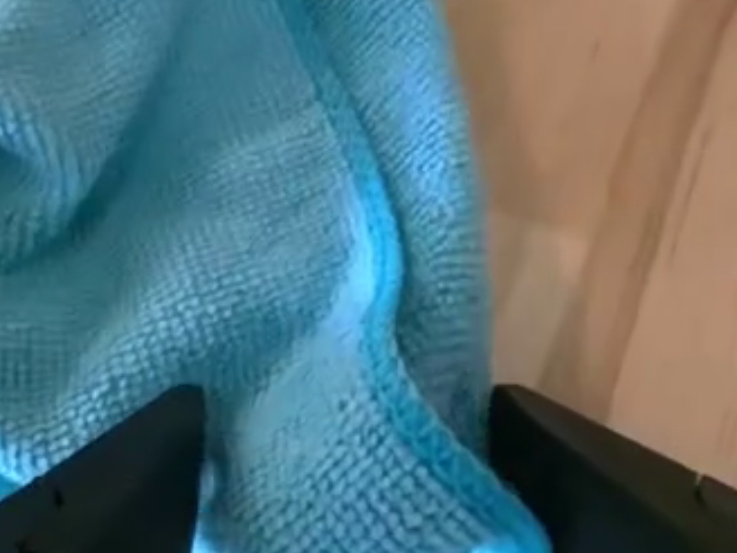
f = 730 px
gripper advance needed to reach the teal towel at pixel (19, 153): 1.0 centimeters
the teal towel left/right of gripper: Left
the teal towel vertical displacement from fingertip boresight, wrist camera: Up: 3.8 centimeters
